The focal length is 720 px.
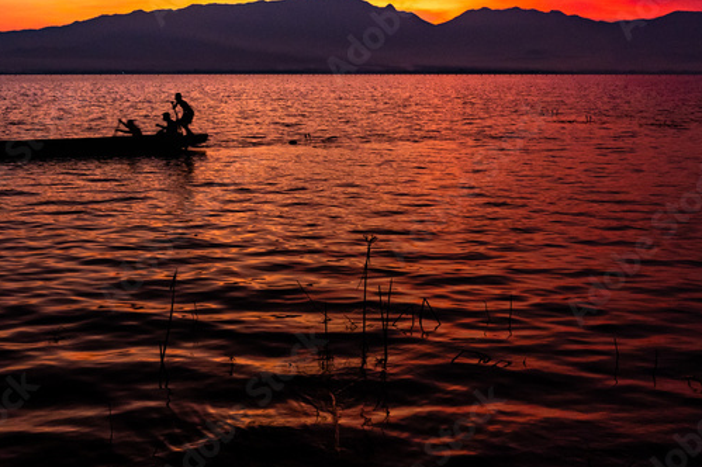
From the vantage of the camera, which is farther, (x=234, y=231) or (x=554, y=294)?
(x=234, y=231)

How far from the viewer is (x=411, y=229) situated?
2070 cm

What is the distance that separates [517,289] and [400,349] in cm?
442

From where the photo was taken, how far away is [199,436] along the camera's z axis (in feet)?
27.2

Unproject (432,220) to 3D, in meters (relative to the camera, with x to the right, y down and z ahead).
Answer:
(2.48, -0.42, 22.24)

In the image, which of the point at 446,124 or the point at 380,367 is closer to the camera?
the point at 380,367

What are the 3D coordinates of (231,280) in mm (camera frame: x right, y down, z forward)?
(-2551, 999, 15147)

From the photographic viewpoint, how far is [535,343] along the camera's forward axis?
38.3 ft

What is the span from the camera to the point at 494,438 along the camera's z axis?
8.45 metres

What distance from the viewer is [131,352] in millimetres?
10910

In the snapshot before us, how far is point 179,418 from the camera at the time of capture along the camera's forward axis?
8.76 m

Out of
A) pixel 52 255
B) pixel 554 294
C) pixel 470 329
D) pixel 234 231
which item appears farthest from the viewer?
pixel 234 231

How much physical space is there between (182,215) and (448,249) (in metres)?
9.21

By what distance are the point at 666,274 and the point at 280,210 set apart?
40.1 ft

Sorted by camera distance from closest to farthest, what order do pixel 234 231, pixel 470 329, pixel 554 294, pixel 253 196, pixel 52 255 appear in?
pixel 470 329, pixel 554 294, pixel 52 255, pixel 234 231, pixel 253 196

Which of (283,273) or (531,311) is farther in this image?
(283,273)

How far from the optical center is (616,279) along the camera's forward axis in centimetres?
1561

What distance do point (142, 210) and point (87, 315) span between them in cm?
1174

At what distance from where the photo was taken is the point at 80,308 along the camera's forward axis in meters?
13.0

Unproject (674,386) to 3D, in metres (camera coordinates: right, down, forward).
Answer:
(4.41, 2.09, 10.11)

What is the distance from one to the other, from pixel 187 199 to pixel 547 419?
64.5ft

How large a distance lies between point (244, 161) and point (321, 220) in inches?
705

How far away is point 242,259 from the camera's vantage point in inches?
672
